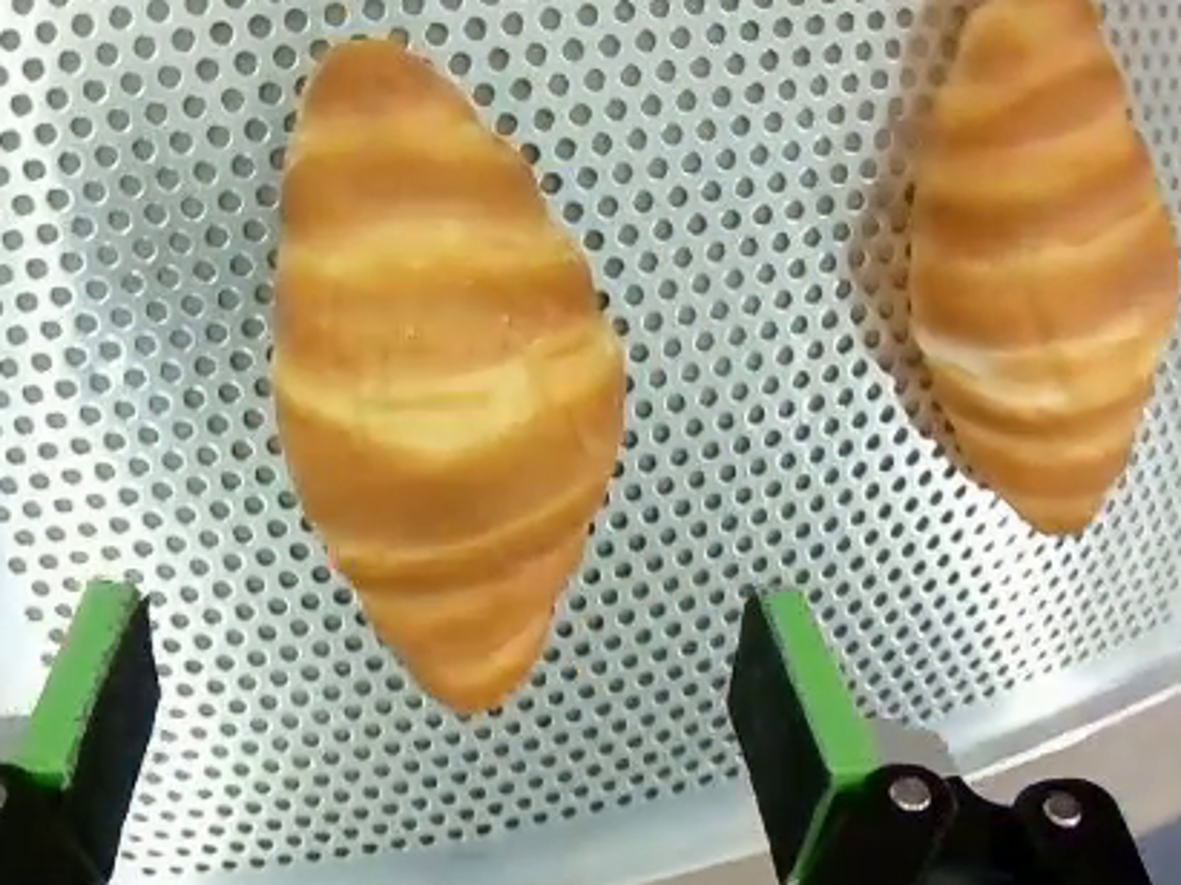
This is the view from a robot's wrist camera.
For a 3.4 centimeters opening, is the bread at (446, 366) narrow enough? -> No
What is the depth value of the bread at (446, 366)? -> About 18.2 centimeters
